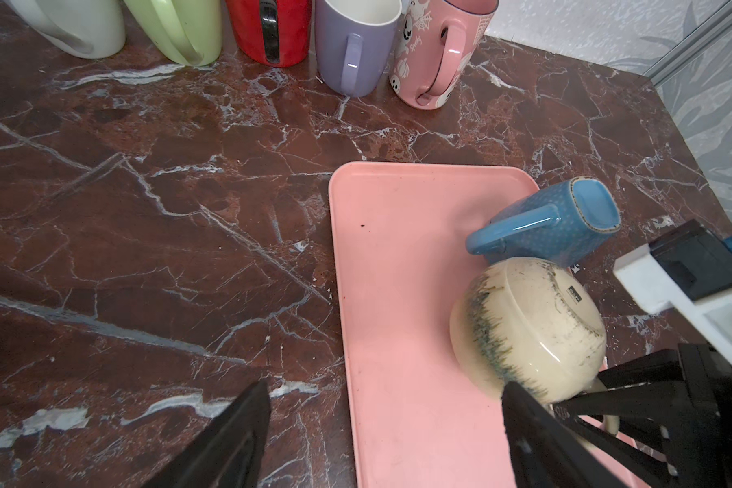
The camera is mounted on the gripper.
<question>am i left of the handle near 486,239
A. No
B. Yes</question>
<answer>B</answer>
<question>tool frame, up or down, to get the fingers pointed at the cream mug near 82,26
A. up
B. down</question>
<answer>A</answer>
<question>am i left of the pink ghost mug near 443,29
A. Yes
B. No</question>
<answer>A</answer>
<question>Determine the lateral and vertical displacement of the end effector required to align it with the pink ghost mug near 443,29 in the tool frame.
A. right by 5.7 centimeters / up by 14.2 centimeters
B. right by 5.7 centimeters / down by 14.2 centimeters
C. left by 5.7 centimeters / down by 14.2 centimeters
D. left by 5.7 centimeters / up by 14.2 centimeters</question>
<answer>A</answer>
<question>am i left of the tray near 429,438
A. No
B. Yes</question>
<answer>B</answer>
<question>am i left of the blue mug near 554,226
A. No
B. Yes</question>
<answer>B</answer>
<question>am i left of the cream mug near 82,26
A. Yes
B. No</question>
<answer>B</answer>
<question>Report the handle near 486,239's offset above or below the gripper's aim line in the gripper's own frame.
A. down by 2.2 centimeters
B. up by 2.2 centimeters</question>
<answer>A</answer>
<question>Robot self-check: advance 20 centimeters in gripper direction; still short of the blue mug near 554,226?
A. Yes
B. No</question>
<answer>B</answer>
